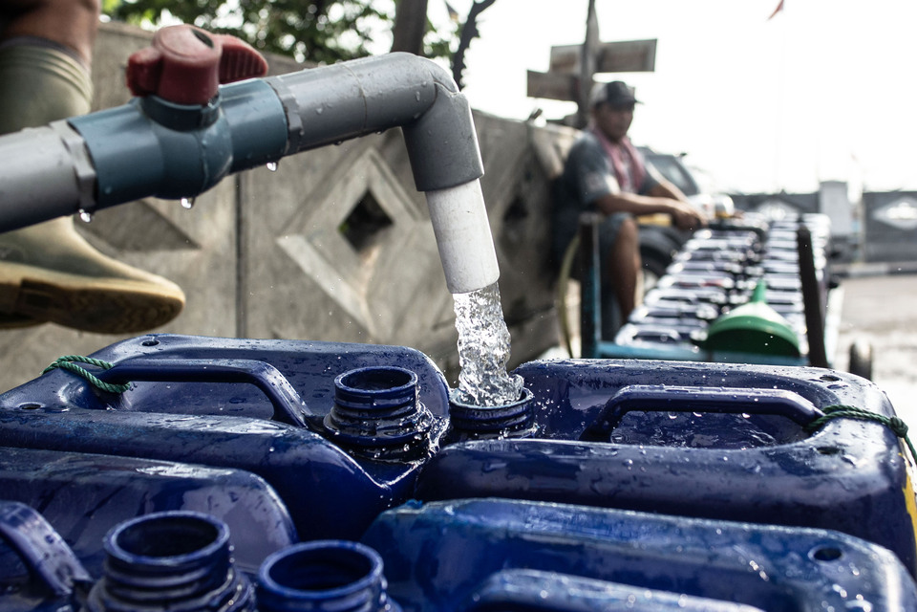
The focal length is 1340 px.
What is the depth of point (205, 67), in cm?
72.5
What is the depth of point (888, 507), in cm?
75.9
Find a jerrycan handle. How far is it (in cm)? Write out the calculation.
Position in the image: (698, 404)
Edges: (603, 407), (813, 404)
Apparent size = √((813 − 603)² + (407 − 404)²) = 210 px
Real size ≈ 13.1 cm
Depth = focal length × real size / apparent size = 1340 × 13.1 / 210 = 83.6 cm
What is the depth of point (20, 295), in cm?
127.1
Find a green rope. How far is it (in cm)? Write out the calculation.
Position in the image: (85, 373)
Edges: (56, 360), (130, 387)
Apparent size = √((130 − 56)² + (387 − 360)²) = 79 px
Real size ≈ 5.5 cm
Depth = focal length × real size / apparent size = 1340 × 5.5 / 79 = 93.3 cm
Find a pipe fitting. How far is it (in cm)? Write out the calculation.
Position in the image: (385, 110)
Edges: (265, 79), (477, 139)
Apparent size = √((477 − 265)² + (139 − 79)²) = 220 px
Real size ≈ 13.8 cm
Depth = focal length × real size / apparent size = 1340 × 13.8 / 220 = 84.1 cm
